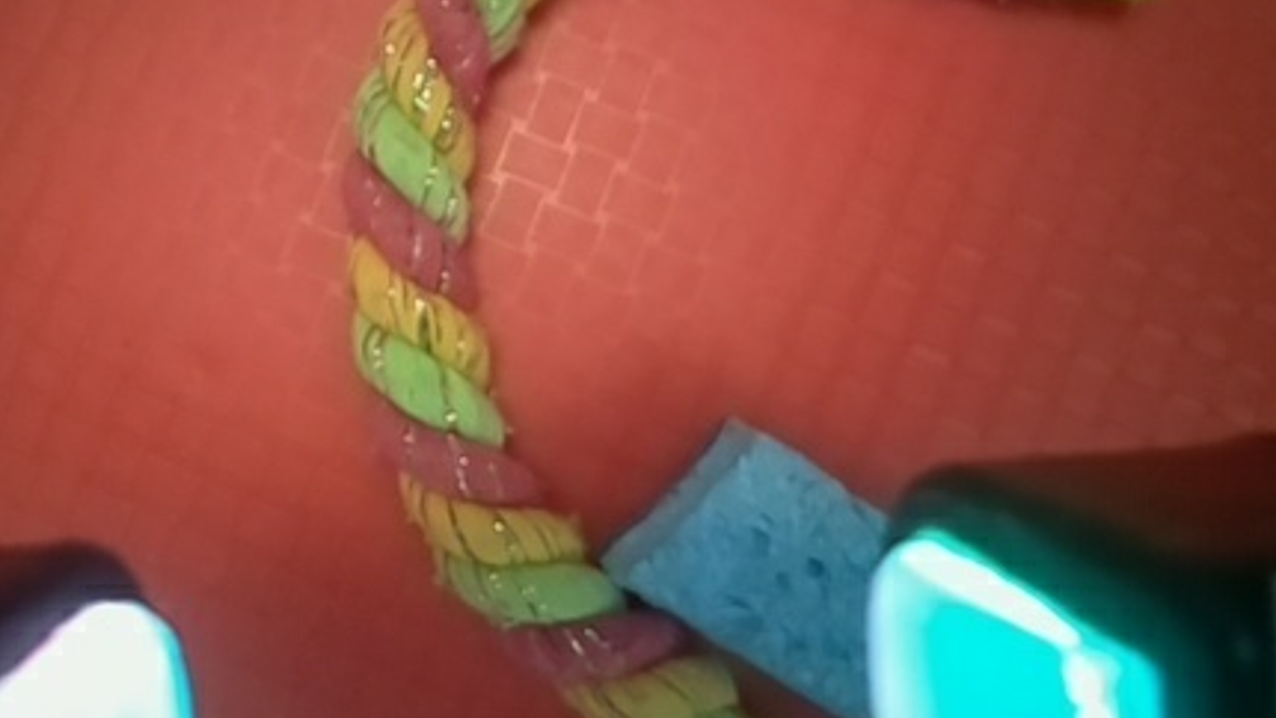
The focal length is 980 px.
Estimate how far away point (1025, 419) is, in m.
0.145
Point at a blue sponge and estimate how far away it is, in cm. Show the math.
Location: (758, 550)
Opposite edges: (731, 652), (833, 481)
Size in pixels = √((833 − 731)² + (652 − 481)²) = 199 px
Actual size ≈ 2.7 cm
Distance = focal length × actual size / size in pixels = 980 × 2.7 / 199 = 13.3 cm
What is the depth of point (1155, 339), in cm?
14.6
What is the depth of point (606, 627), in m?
0.130
